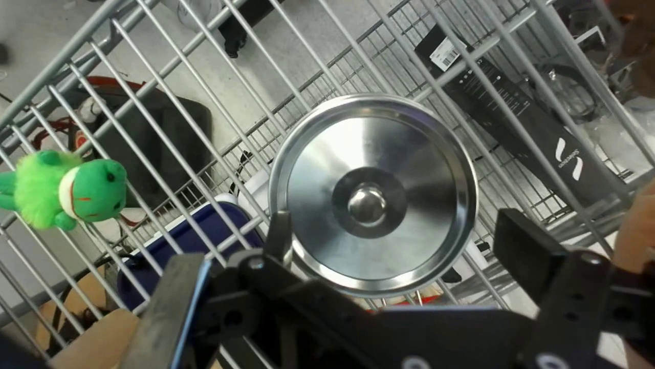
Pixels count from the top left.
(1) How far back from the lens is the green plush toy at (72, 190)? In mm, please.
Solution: Looks like 213mm.
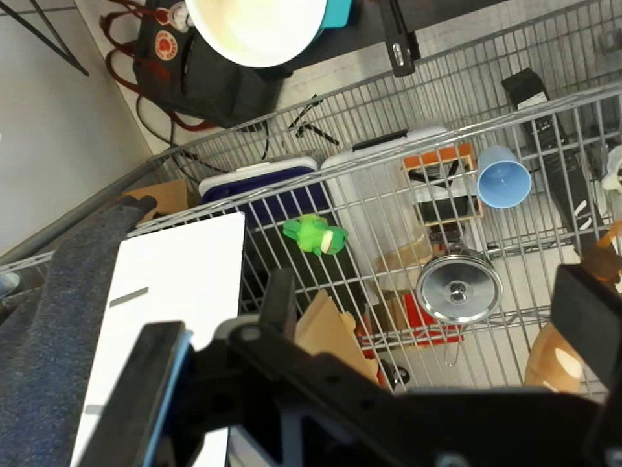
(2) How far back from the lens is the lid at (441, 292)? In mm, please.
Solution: Looks like 576mm.
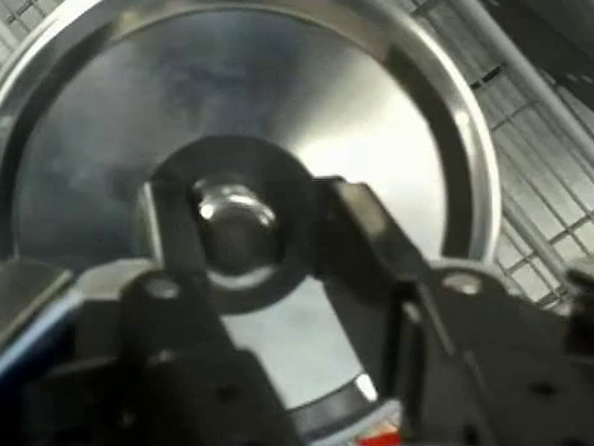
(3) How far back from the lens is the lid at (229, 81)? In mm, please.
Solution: Looks like 183mm.
